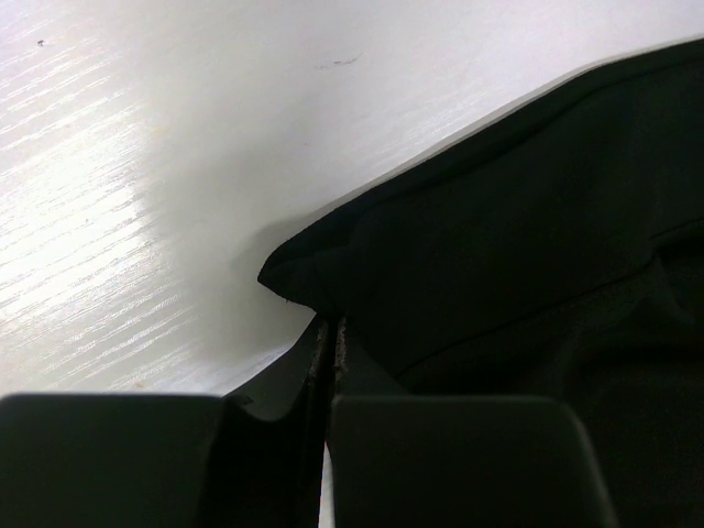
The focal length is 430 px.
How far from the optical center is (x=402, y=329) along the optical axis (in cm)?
15.4

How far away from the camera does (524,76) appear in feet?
0.480

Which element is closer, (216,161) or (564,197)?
(216,161)

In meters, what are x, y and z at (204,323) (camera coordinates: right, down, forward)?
(-0.048, 0.018, 0.141)

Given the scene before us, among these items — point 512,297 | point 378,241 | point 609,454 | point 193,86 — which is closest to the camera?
point 193,86

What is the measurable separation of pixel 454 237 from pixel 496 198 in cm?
2.1

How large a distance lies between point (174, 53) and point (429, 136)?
80 mm

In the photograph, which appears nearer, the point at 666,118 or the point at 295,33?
the point at 295,33

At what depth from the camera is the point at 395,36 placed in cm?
13.3

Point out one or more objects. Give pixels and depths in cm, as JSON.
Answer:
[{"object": "fabric", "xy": [528, 220], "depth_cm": 15.7}]

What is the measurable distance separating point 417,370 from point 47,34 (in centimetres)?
15.0

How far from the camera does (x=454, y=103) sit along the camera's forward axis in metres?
0.142

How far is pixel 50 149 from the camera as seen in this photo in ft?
0.379

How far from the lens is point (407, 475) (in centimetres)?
3.0

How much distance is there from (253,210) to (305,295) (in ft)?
0.104

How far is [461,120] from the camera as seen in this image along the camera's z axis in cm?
14.4

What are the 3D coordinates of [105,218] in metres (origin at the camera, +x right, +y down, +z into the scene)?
(-0.071, -0.014, 0.124)

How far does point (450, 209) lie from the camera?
14.9 centimetres
